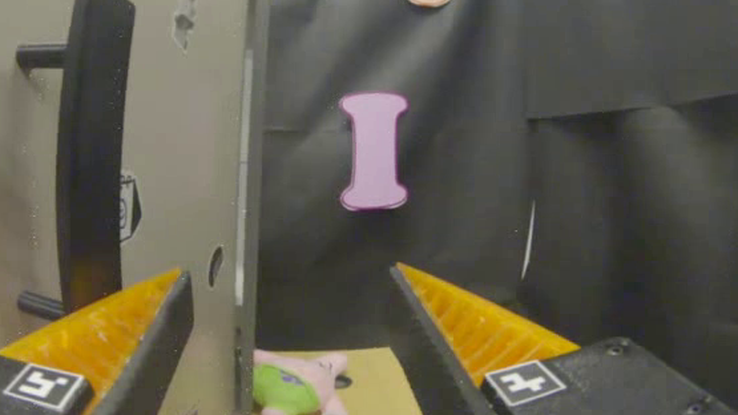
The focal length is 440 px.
Estimate depth: the point at (596, 111). [meters] Number only. 0.880
Could you check if the point at (458, 210) is closer to the camera than 2 metres? yep
Depth estimate for the point at (444, 105), please. [meters] Number only. 1.043
From where the camera stands, is the point at (261, 398) or the point at (266, 339) closer? point at (261, 398)
